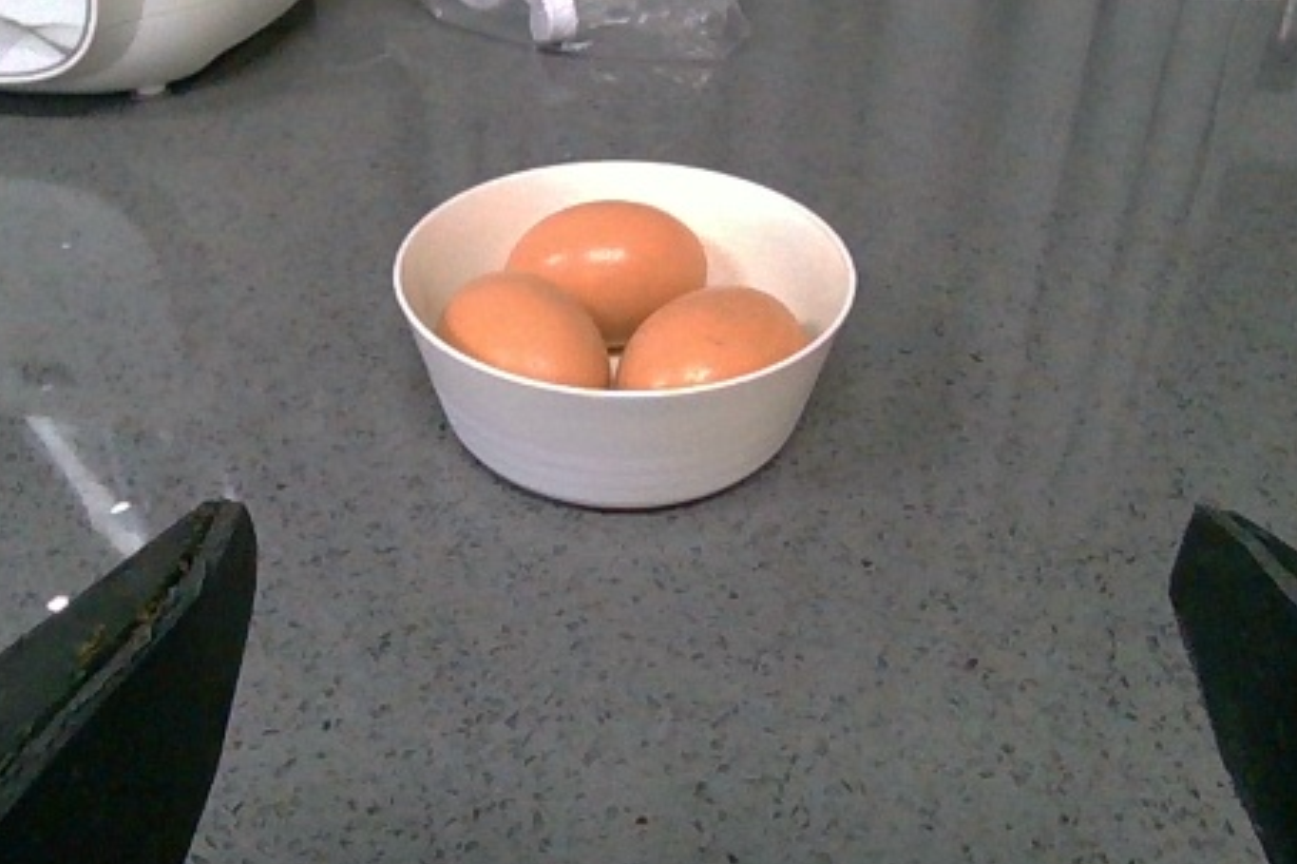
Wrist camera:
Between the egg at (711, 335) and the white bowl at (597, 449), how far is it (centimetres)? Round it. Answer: It comes to 4 centimetres.
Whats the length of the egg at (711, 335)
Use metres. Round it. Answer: It comes to about 0.04 metres.
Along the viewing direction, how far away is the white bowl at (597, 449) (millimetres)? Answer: Depth: 260 millimetres.
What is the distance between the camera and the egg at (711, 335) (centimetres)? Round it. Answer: About 27 centimetres.
